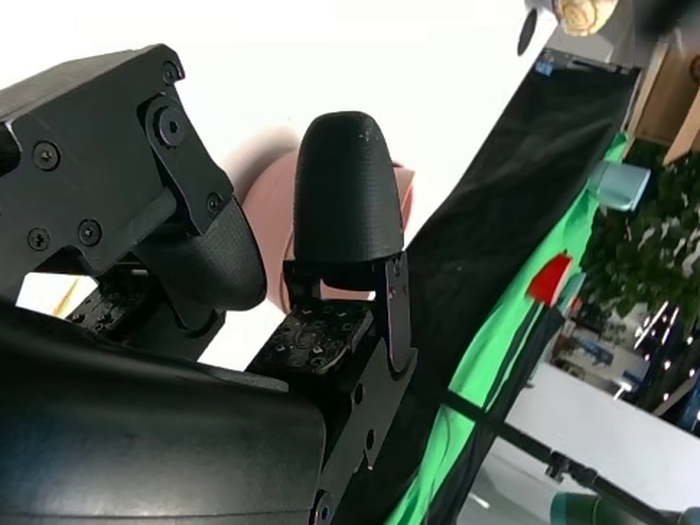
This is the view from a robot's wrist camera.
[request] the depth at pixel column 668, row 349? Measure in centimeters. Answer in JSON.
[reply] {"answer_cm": 480.3}
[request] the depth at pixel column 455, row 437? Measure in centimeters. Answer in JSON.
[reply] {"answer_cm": 100.6}
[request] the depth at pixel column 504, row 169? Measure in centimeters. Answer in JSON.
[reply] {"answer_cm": 98.5}
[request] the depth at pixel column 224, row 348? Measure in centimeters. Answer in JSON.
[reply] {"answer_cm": 42.0}
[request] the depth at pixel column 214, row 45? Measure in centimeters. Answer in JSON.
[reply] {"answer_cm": 29.7}
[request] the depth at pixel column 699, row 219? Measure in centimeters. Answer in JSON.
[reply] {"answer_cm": 342.1}
